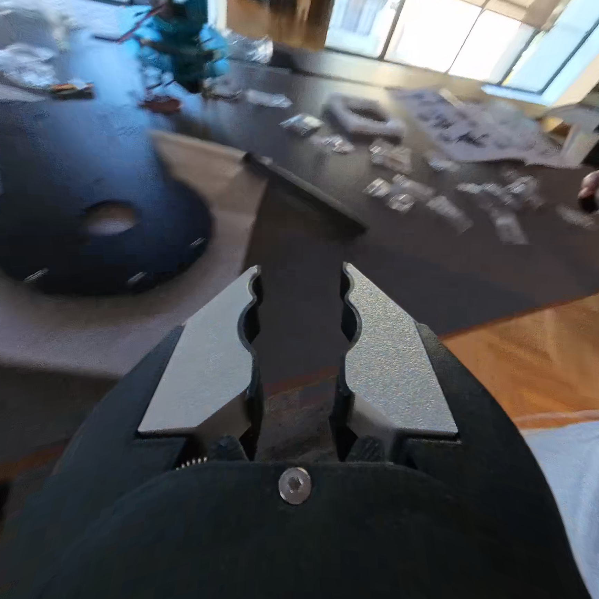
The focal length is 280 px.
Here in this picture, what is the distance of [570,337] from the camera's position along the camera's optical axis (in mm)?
1862

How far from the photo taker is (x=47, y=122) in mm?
279

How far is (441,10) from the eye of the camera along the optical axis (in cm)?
327.8

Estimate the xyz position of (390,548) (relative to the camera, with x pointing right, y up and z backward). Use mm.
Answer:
(14, -38, -44)

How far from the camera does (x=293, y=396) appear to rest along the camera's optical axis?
0.648 feet

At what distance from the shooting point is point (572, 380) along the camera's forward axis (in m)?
1.654

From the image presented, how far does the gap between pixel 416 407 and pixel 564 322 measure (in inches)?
103.23

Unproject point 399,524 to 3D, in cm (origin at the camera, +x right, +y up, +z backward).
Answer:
(1.6, -3.7, -4.6)

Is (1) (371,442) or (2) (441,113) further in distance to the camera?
(2) (441,113)

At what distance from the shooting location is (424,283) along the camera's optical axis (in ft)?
0.942

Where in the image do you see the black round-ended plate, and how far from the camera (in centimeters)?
(62, 247), 20.2 centimeters

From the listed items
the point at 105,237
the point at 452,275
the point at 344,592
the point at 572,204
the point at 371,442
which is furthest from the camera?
the point at 572,204

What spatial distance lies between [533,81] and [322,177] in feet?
22.245

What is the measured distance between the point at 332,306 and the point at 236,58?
550 mm

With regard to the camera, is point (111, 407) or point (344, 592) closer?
point (344, 592)

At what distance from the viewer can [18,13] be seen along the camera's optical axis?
39.5 cm

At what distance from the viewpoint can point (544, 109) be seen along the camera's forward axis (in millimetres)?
4759

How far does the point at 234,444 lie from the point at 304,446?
13.9 cm
